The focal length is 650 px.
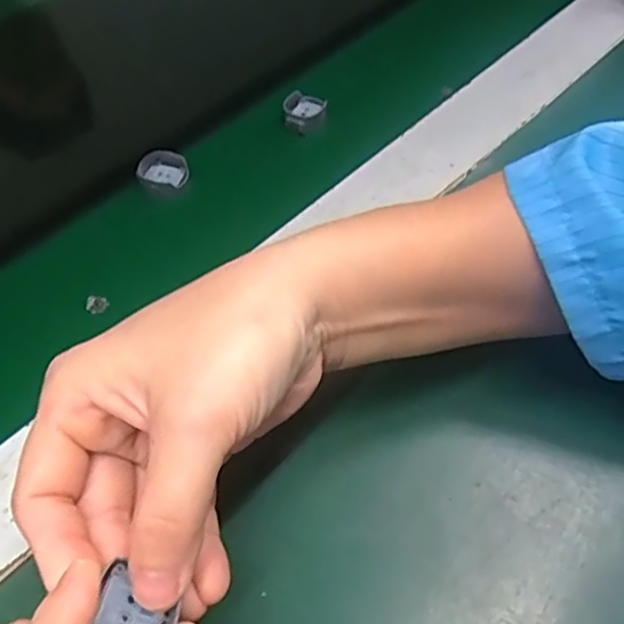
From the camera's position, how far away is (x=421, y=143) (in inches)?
15.19

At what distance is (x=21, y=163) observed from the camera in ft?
3.792

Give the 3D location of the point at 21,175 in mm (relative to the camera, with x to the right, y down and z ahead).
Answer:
(-519, -244, 1169)

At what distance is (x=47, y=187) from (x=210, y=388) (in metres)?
1.147

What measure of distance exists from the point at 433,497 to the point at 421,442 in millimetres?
23

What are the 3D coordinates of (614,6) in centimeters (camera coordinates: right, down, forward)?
(21.1, -21.3, 45.6)

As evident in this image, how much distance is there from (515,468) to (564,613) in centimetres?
5.6

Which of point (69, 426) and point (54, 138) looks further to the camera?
point (54, 138)

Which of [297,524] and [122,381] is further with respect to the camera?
[297,524]

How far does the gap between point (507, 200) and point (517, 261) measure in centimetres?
2.4

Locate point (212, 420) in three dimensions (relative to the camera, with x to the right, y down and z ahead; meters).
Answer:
(-0.027, 0.030, 0.179)

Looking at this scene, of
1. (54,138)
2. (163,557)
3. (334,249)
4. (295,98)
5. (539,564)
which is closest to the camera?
(163,557)

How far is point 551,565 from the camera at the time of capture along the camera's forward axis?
0.243 m

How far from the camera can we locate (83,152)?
1.206 meters

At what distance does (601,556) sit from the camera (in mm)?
243

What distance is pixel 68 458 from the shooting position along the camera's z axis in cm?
19.6

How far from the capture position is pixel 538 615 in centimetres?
23.3

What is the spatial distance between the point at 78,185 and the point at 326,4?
560mm

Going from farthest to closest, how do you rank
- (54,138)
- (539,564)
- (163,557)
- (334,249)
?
(54,138) → (539,564) → (334,249) → (163,557)

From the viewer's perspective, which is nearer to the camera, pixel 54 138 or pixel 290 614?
pixel 290 614

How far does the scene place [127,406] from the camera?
19.3 centimetres

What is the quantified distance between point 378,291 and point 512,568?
0.382 ft

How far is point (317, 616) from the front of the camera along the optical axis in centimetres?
23.6
